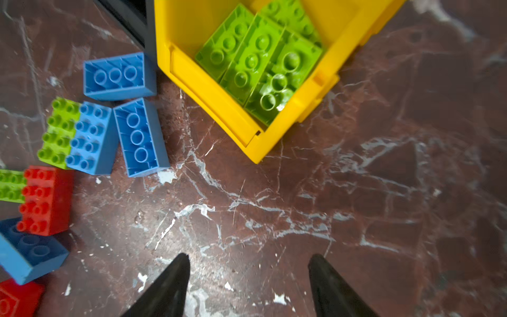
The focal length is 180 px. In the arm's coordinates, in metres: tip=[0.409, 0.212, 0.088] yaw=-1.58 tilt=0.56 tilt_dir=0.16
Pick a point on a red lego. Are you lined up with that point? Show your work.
Red lego: at (45, 209)
Where the gripper would land: (257, 223)
Offset right in the picture ~ -0.211 m
Offset up in the picture ~ 0.009 m
Picture right, in the arm's axes = (cos(yaw), sin(yaw)) = (cos(-1.58), sin(-1.58)) = (-0.009, -1.000)
Picture up, in the arm's axes = (-sin(yaw), cos(yaw)) = (1.000, -0.009)
Move = offset right * picture right + offset up * picture up = -0.211 * (-0.009, -1.000) + 0.009 * (1.000, -0.009) = (0.011, 0.211) m
Goal = tip + move = (0.409, 0.212) + (0.011, 0.211) = (0.420, 0.423) m
Distance to move = sqrt(0.011**2 + 0.211**2) = 0.211 m
Lined up (within 0.02 m)? 0.211 >= 0.02, so no
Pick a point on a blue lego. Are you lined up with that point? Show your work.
Blue lego: at (120, 77)
Where the gripper would land: (257, 223)
Offset right in the picture ~ -0.131 m
Offset up in the picture ~ 0.129 m
Picture right, in the arm's axes = (cos(yaw), sin(yaw)) = (cos(-1.58), sin(-1.58)) = (-0.009, -1.000)
Picture up, in the arm's axes = (-sin(yaw), cos(yaw)) = (1.000, -0.009)
Move = offset right * picture right + offset up * picture up = -0.131 * (-0.009, -1.000) + 0.129 * (1.000, -0.009) = (0.130, 0.130) m
Goal = tip + move = (0.409, 0.212) + (0.130, 0.130) = (0.539, 0.342) m
Distance to move = sqrt(0.130**2 + 0.130**2) = 0.184 m
Lined up (within 0.02 m)? 0.184 >= 0.02, so no
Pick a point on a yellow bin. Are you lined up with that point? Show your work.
Yellow bin: at (360, 15)
Where the gripper would land: (257, 223)
Offset right in the picture ~ 0.060 m
Offset up in the picture ~ 0.123 m
Picture right, in the arm's axes = (cos(yaw), sin(yaw)) = (cos(-1.58), sin(-1.58)) = (-0.009, -1.000)
Picture up, in the arm's axes = (-sin(yaw), cos(yaw)) = (1.000, -0.009)
Move = offset right * picture right + offset up * picture up = 0.060 * (-0.009, -1.000) + 0.123 * (1.000, -0.009) = (0.122, -0.061) m
Goal = tip + move = (0.409, 0.212) + (0.122, -0.061) = (0.531, 0.151) m
Distance to move = sqrt(0.122**2 + (-0.061)**2) = 0.136 m
Lined up (within 0.02 m)? 0.136 >= 0.02, so no
